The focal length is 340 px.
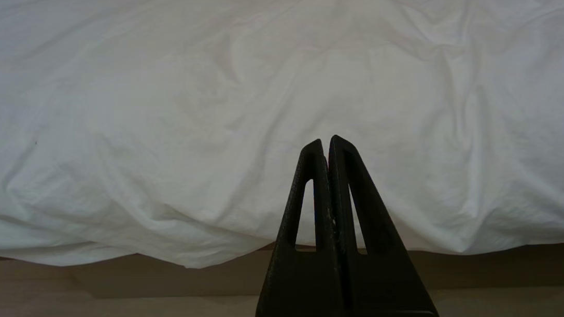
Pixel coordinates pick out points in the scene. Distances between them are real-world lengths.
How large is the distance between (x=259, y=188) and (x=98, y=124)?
219 mm

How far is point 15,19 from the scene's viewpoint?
0.71 metres

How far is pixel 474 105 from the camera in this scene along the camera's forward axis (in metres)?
0.38

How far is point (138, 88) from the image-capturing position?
0.46 m

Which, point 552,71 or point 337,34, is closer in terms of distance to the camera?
point 552,71

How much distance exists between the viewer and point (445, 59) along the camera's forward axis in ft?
1.39

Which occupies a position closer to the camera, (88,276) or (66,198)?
(66,198)

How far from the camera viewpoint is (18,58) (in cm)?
57.7

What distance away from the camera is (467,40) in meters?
0.45

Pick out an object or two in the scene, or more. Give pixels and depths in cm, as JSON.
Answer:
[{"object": "floor", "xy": [95, 305], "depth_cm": 82.2}]

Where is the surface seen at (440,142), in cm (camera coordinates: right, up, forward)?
(18.1, 1.8, 37.3)

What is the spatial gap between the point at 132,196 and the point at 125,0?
0.57m

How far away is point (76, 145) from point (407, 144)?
1.303 feet

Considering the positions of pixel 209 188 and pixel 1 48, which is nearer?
pixel 209 188

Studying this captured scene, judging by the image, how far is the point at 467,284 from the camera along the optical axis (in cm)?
76.8

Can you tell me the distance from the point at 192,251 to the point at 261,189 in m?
0.13

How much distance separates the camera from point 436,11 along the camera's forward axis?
52.4 centimetres

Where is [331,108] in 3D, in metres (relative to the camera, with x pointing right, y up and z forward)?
(0.060, 0.060, 0.401)
